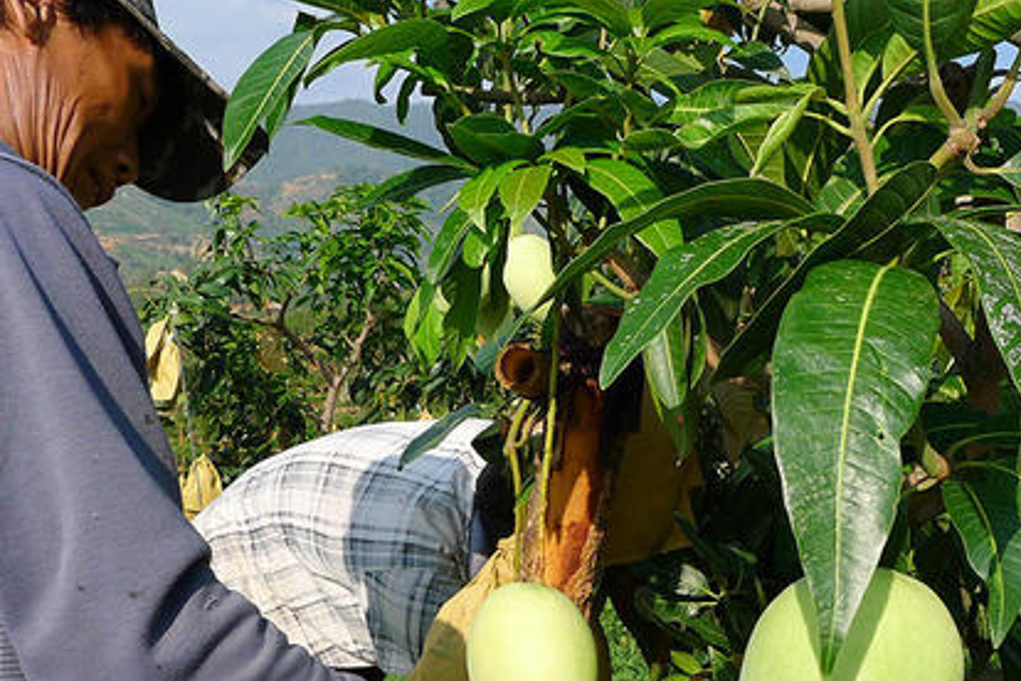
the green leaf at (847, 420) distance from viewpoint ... 95.2 centimetres.
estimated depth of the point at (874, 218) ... 98.9 centimetres.
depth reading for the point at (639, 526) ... 135.8 centimetres.
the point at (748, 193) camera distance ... 101.8 centimetres.
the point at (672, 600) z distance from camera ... 134.8 centimetres.
